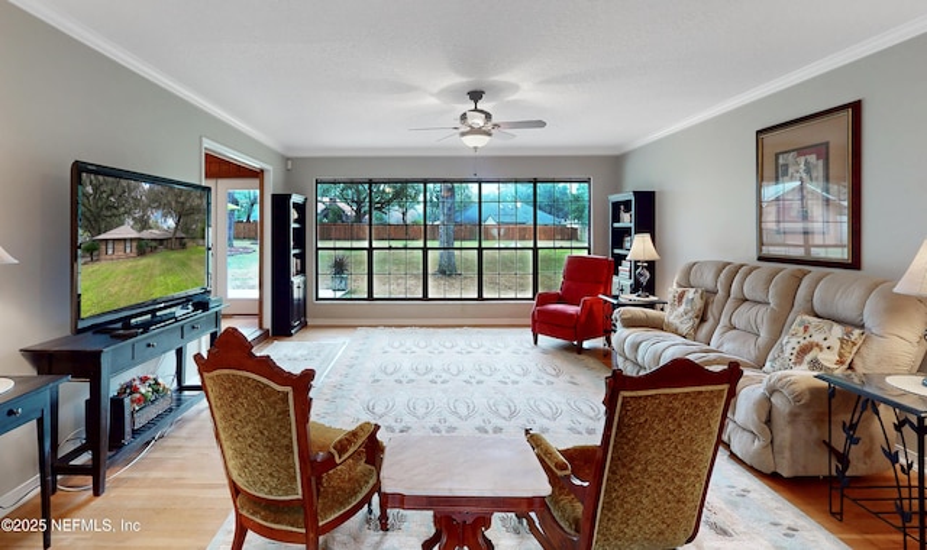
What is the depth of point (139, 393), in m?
3.10
